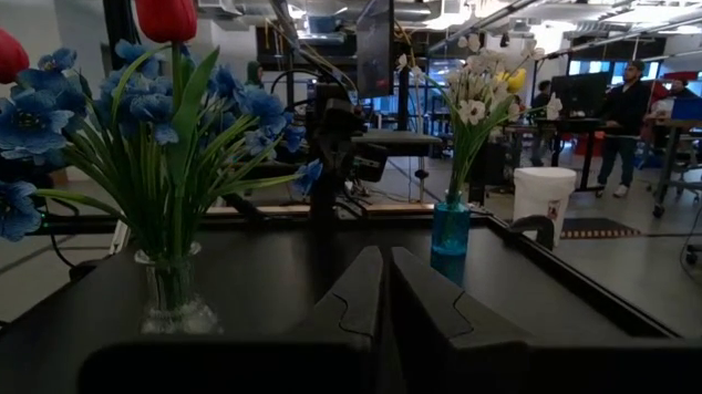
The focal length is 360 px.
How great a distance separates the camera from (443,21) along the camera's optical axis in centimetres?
542.2

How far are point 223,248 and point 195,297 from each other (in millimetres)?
341

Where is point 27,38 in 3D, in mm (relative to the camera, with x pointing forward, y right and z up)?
(4382, -3917, 1920)

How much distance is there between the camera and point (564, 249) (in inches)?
113.09

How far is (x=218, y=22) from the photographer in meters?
5.409

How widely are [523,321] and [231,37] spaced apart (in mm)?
5988

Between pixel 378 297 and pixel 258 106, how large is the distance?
0.848 ft

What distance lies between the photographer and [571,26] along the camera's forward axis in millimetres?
5329

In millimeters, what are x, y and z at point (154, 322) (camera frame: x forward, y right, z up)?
(307, -168, -108)

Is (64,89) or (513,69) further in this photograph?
(513,69)

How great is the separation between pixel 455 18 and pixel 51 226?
19.068ft

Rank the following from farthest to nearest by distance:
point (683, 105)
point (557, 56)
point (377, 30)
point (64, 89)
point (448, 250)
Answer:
1. point (557, 56)
2. point (683, 105)
3. point (377, 30)
4. point (448, 250)
5. point (64, 89)

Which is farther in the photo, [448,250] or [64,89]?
[448,250]

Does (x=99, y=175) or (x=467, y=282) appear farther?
(x=467, y=282)

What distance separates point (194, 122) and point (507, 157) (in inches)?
204.62

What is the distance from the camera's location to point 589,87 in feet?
13.750

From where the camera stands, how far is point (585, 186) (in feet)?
14.891

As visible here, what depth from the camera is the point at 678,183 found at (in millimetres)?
3891

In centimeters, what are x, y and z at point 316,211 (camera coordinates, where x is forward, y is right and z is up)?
(76.8, -7.3, -3.2)

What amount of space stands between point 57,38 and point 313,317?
6.210m

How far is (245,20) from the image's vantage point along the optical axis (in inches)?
212.83

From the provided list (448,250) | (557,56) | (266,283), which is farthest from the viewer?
(557,56)

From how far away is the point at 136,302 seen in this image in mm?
466
